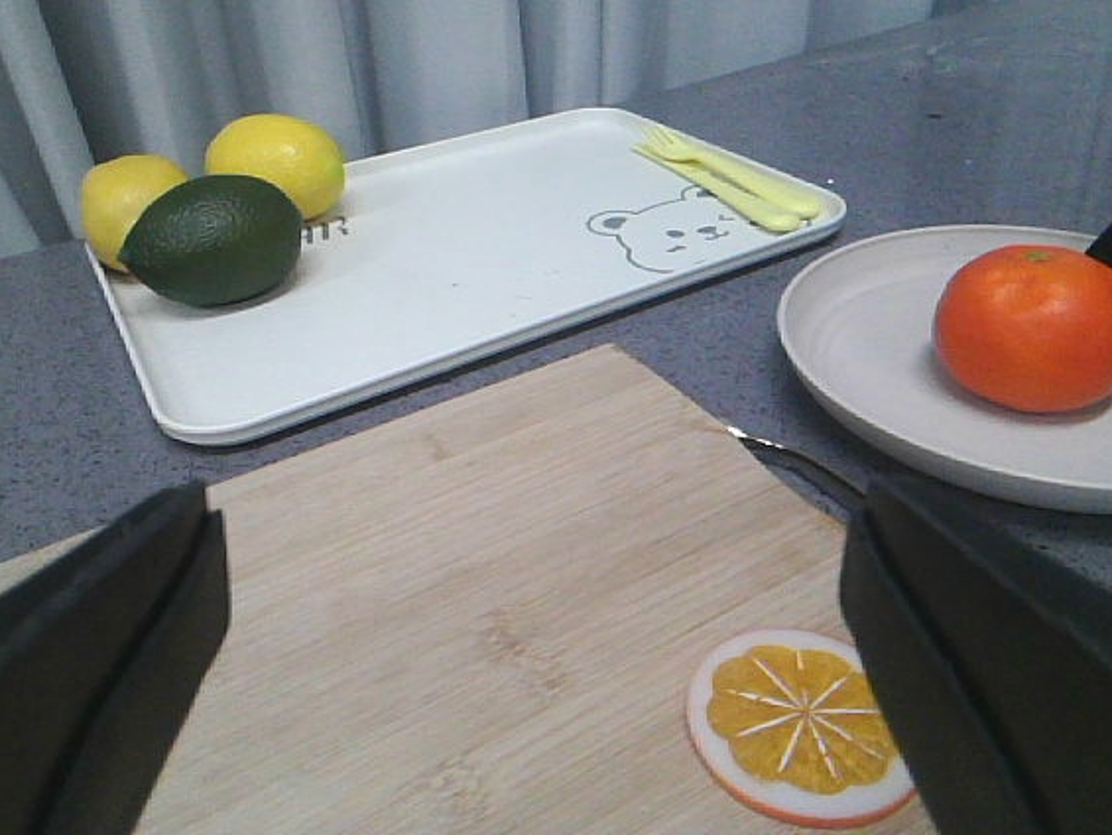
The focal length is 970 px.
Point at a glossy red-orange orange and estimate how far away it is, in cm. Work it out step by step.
Position in the image: (1040, 327)
Opposite edges: (1002, 402), (1078, 250)
Size in the image = sqrt((1078 - 1002)^2 + (402 - 250)^2) = 170 px
True size ≈ 6.5 cm
Depth = focal length * true size / size in the image = 970 * 6.5 / 170 = 37.1 cm
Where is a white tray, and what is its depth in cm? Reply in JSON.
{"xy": [467, 245], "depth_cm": 54.7}
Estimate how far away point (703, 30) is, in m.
0.818
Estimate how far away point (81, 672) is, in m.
0.085
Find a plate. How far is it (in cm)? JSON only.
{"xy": [857, 312], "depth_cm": 45.2}
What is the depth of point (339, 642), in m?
0.283
